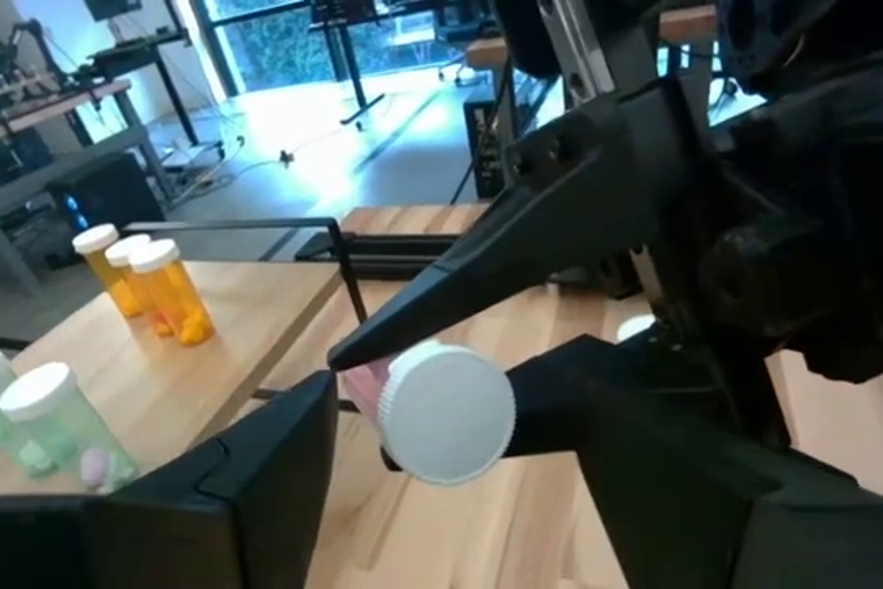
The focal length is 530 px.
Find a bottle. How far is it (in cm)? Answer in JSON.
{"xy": [157, 267], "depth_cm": 29.3}
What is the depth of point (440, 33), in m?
3.912
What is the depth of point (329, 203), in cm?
290.9
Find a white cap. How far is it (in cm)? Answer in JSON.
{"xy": [448, 400], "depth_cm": 9.9}
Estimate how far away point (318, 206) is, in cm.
290.2
